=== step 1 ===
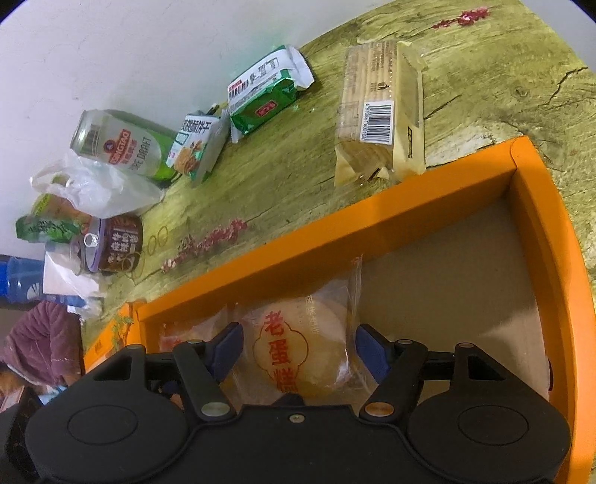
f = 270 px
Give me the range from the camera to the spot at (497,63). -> 133 millimeters
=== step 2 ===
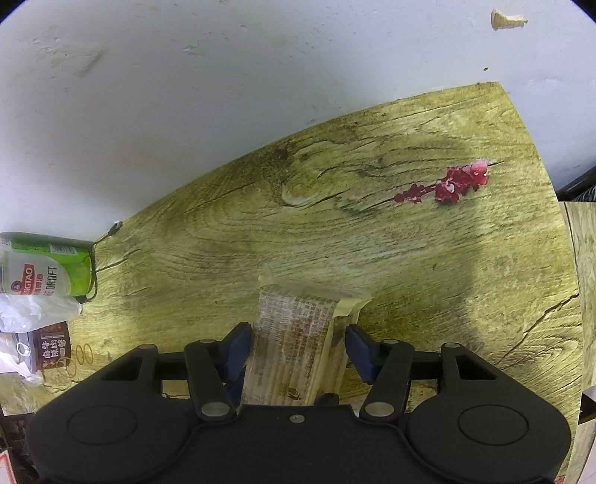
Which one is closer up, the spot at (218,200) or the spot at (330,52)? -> the spot at (330,52)
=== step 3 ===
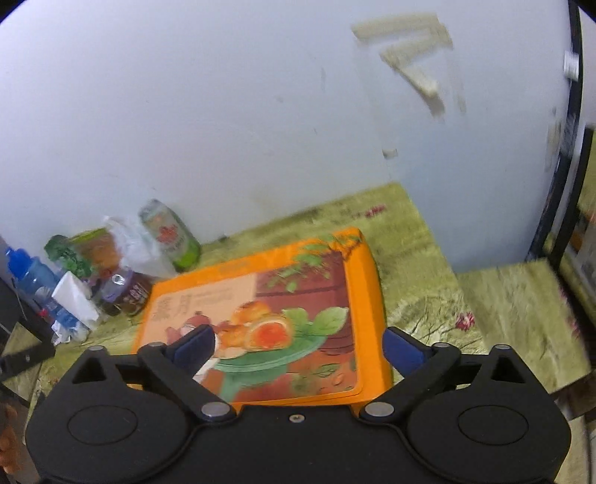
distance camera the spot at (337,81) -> 391 millimeters
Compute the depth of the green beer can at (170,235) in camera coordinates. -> 534 millimeters
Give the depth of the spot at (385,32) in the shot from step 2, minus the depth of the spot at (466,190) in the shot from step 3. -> -432 millimeters
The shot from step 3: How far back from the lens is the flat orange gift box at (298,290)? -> 355 millimeters
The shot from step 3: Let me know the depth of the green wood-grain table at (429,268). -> 368 millimeters
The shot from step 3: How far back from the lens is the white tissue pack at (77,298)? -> 531 millimeters
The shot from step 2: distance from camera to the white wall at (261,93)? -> 146 millimeters
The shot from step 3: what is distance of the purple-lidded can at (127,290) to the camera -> 522 millimeters
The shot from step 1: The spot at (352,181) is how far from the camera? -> 179 millimeters
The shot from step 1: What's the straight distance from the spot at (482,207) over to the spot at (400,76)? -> 95 millimeters
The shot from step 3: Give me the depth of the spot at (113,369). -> 65 millimeters
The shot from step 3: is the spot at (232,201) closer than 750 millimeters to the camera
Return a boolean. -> true
